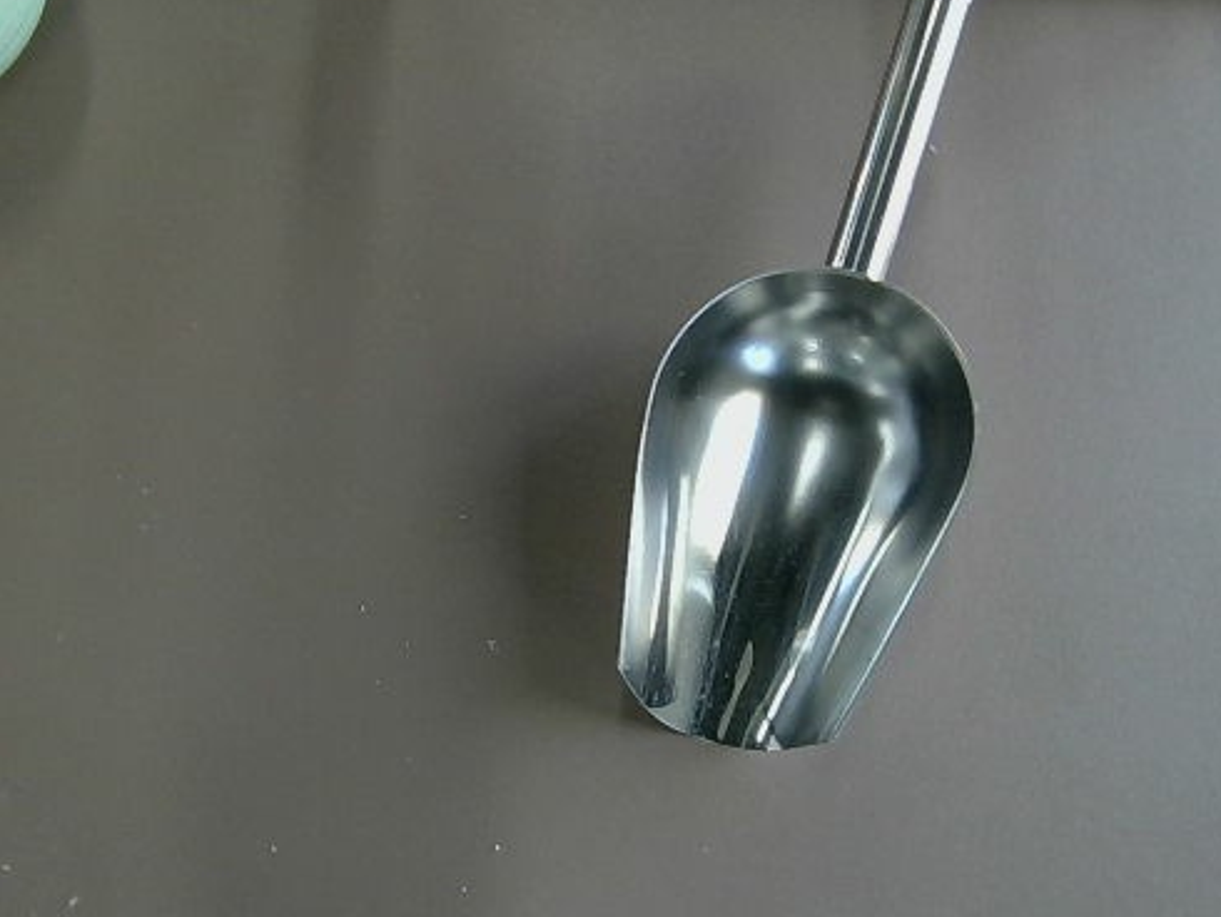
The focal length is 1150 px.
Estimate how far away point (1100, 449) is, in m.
0.374
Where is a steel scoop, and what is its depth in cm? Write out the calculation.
Pixel: (808, 417)
Edges: (683, 330), (967, 387)
Span in the image = √((967 − 683)² + (387 − 330)²) = 290 px
Physical span ≈ 8.4 cm
Depth = focal length × physical span / span in the image = 1150 × 8.4 / 290 = 33.3 cm
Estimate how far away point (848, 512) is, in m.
0.354
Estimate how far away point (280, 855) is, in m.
0.360
